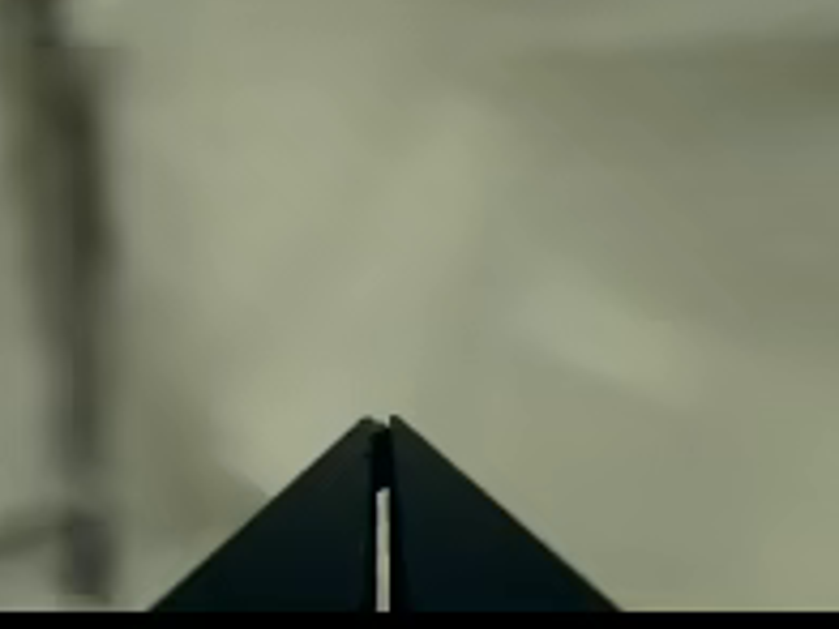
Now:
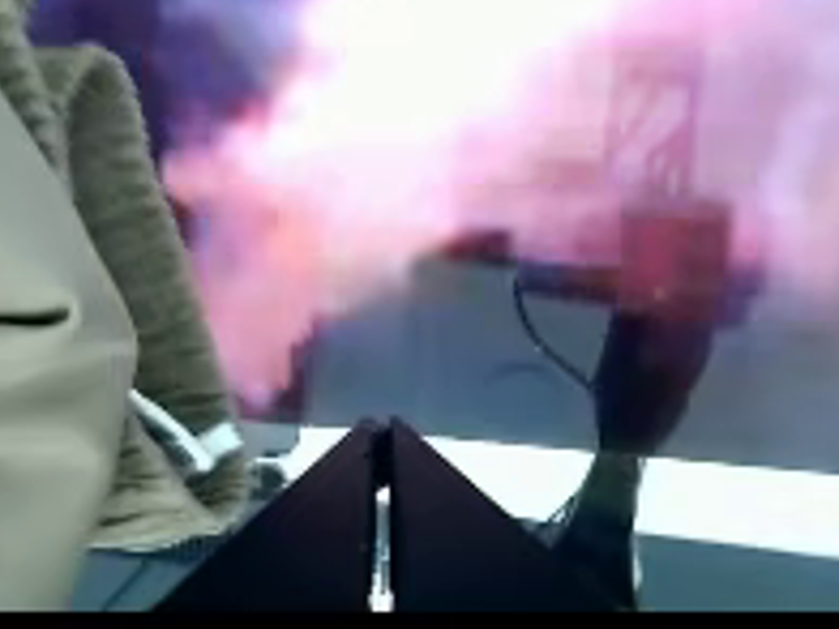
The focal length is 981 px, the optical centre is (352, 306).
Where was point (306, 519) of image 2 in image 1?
on the gripper
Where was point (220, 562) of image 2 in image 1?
on the gripper
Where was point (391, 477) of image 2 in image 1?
on the gripper
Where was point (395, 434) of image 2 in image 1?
on the gripper
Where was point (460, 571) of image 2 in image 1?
on the gripper
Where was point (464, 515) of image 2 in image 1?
on the gripper
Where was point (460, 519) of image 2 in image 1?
on the gripper
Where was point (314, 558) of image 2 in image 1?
on the gripper
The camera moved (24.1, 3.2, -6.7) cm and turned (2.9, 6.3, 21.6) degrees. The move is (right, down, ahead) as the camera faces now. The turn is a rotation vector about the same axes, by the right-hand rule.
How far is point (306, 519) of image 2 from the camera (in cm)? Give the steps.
Same point in image 1: it moves with the camera, so can't triangulate
Depth by eye ≈ 14.6 cm
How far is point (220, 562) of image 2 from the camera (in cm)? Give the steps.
Same point in image 1: it moves with the camera, so can't triangulate
Depth by eye ≈ 13.3 cm
